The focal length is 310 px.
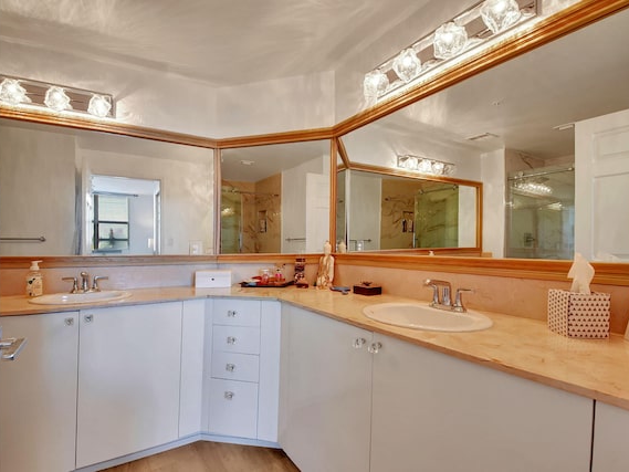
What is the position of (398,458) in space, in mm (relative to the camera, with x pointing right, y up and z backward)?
(269, -717, -1011)

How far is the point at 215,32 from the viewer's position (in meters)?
1.66

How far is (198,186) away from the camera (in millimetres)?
2163

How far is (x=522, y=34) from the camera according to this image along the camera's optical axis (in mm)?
1174

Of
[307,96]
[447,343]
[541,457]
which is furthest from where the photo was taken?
[307,96]

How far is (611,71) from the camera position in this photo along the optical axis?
1003mm

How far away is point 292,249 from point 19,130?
1.75 m

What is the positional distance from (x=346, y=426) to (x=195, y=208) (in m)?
1.64

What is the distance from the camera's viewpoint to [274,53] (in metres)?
1.87

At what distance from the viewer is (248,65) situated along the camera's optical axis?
1.98 m

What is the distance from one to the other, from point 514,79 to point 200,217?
1895 millimetres

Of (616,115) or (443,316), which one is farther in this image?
(443,316)

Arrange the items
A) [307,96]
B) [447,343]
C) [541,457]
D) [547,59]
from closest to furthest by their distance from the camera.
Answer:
[541,457] < [447,343] < [547,59] < [307,96]

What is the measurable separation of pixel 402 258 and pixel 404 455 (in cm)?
94

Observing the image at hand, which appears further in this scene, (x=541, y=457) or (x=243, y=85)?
(x=243, y=85)

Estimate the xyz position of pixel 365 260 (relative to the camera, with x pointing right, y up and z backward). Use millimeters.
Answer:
(316, -154, -1963)

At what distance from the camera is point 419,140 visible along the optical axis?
166cm

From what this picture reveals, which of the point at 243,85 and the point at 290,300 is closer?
the point at 290,300

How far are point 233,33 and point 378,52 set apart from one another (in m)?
0.81

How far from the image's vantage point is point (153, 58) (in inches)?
73.6

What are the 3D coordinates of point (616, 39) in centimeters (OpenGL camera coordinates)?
(93, 61, -100)

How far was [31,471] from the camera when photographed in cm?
133

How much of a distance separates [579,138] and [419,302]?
0.89m
